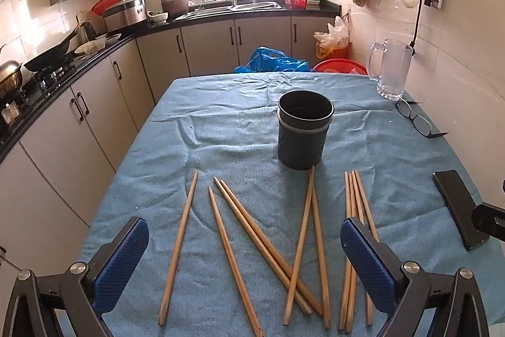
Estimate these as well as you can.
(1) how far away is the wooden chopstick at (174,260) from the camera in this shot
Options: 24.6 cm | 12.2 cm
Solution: 24.6 cm
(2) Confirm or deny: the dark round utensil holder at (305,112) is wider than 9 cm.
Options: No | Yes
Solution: No
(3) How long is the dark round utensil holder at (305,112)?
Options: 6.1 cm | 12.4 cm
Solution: 12.4 cm
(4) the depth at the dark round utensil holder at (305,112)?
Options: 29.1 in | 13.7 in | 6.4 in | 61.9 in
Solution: 13.7 in
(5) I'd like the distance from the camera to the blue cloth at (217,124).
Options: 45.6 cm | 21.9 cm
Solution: 45.6 cm
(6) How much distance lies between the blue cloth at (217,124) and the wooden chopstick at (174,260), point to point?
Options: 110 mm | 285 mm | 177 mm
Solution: 285 mm
